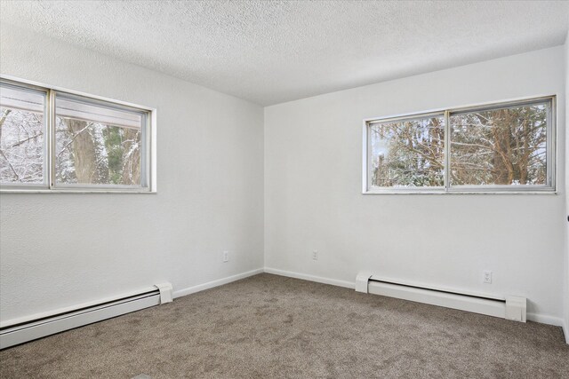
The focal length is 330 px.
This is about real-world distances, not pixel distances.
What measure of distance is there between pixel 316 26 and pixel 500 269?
2.67m

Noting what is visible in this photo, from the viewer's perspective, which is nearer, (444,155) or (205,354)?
(205,354)

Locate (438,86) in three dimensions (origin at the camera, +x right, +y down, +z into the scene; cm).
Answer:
(156, -105, 331)

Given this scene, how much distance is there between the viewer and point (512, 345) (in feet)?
7.80

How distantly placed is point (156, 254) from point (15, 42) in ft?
6.88

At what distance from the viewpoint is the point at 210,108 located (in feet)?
12.9

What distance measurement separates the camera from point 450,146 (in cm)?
333

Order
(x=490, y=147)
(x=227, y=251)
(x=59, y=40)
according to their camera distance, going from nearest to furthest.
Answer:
(x=59, y=40) < (x=490, y=147) < (x=227, y=251)

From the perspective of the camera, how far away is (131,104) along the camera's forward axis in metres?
3.16

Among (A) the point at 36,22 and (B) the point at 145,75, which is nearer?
(A) the point at 36,22

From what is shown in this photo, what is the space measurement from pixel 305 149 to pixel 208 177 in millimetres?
1307

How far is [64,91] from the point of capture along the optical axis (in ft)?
9.02

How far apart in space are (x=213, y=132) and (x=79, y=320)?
2.34 m

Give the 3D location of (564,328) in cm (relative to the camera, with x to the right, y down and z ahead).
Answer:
(218, 108, 253)

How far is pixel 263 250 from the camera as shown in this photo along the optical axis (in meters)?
4.65

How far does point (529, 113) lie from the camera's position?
2957 mm

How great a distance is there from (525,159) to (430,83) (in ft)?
3.73

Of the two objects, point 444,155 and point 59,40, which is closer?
point 59,40

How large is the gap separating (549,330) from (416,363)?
1.37m

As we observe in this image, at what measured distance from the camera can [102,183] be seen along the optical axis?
305 centimetres

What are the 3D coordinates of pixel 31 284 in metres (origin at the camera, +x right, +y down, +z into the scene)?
(-1.94, 0.73, 2.50)

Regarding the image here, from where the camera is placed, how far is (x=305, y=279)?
13.9 feet

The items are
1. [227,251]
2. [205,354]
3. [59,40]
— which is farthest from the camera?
[227,251]
